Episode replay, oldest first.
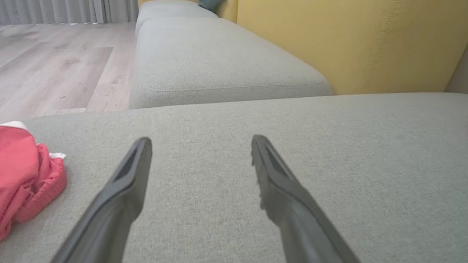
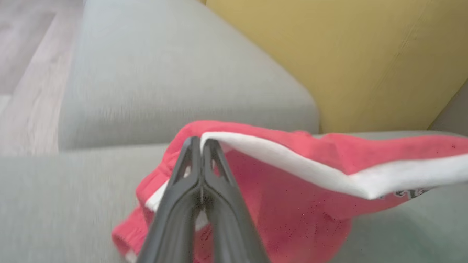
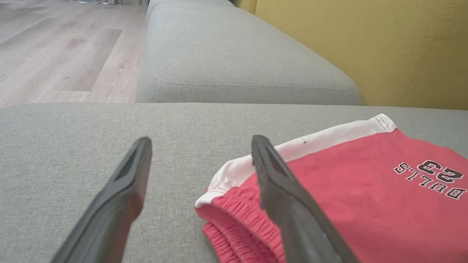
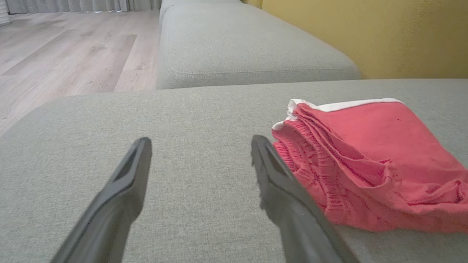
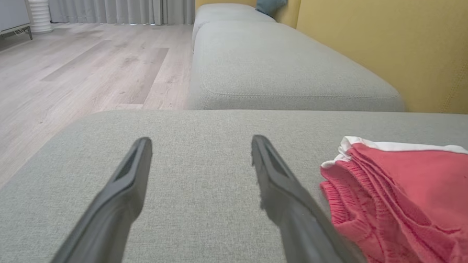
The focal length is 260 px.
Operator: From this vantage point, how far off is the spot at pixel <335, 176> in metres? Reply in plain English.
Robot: Looks like 0.274 m.
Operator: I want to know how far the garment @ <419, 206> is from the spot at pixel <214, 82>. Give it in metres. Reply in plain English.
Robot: The distance is about 0.535 m.
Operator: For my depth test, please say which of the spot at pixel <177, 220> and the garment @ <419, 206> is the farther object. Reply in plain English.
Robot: That would be the spot at pixel <177, 220>.
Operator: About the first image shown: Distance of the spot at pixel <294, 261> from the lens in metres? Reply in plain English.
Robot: Approximately 0.070 m.
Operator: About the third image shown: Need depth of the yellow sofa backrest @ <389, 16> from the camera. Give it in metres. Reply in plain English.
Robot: Roughly 0.659 m from the viewpoint.
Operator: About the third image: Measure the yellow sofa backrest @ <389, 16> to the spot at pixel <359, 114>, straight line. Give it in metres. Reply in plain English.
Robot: It comes to 0.386 m.
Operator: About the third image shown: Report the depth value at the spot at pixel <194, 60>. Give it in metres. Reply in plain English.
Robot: It's roughly 0.603 m from the lens.
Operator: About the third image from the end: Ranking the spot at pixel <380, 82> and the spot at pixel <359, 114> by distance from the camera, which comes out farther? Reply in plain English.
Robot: The more distant is the spot at pixel <380, 82>.
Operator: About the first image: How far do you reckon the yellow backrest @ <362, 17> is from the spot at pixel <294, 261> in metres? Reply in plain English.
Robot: About 0.766 m, straight-line.
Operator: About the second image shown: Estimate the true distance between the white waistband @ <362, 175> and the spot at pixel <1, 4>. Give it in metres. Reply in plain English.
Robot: Close to 2.501 m.
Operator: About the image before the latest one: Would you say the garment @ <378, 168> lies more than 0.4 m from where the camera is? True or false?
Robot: False.
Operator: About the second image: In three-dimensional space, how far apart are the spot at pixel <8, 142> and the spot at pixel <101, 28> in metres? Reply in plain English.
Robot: I get 0.465 m.
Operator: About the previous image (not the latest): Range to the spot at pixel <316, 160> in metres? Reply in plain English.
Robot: Roughly 0.242 m from the viewpoint.
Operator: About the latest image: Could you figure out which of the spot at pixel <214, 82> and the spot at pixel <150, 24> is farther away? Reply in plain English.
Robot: The spot at pixel <150, 24> is deeper.
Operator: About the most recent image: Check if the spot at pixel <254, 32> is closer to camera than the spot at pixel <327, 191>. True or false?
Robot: False.
